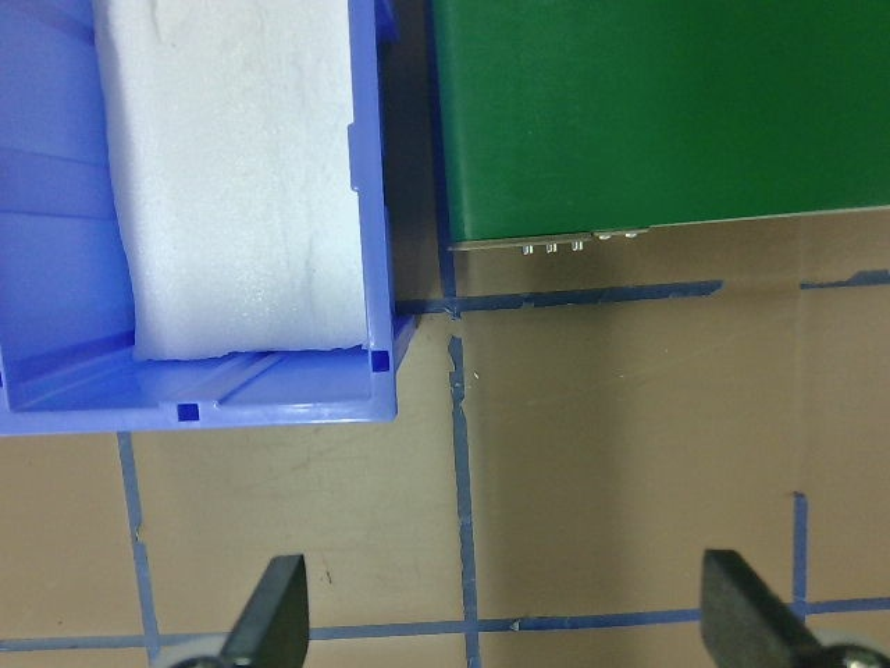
Q1. side-to-side offset of the foam from fingertips
Report lengths in centimeters.
A1. About 14.8 cm to the left, I think.

Q2. How far in the gripper's pointing direction does the foam lie beyond the fingertips? Report lengths in centimeters.
A2. It's 25.3 cm.

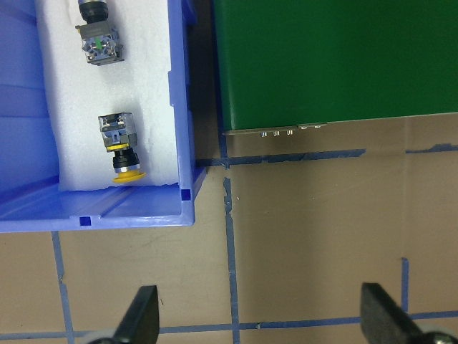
Q3. side-to-side offset of the foam from fingertips
Report lengths in centimeters.
A3. About 18.9 cm to the left, I think.

Q4. How far in the gripper's pointing direction does the foam lie beyond the fingertips? Report lengths in centimeters.
A4. It's 24.8 cm.

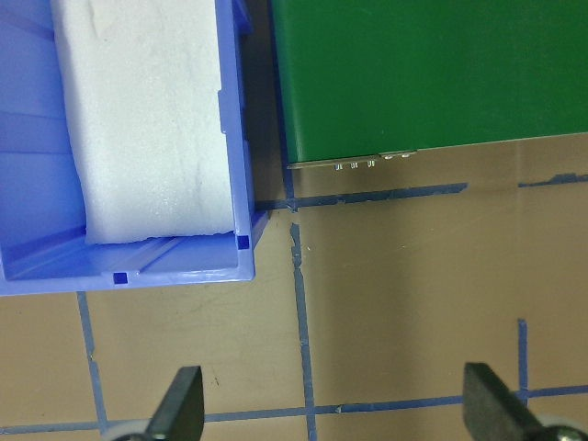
Q5. side-to-side offset of the foam from fingertips
Report lengths in centimeters.
A5. About 16.1 cm to the left, I think.

Q6. How far in the gripper's pointing direction does the foam lie beyond the fingertips? Report lengths in centimeters.
A6. It's 25.9 cm.

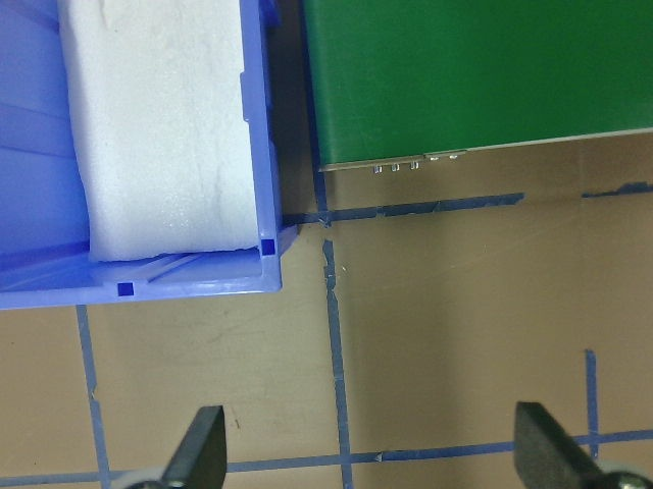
Q7. side-to-side offset of the foam from fingertips
Report lengths in centimeters.
A7. About 16.0 cm to the left, I think.

Q8. How far in the gripper's pointing direction does the foam lie beyond the fingertips? Report lengths in centimeters.
A8. It's 25.6 cm.

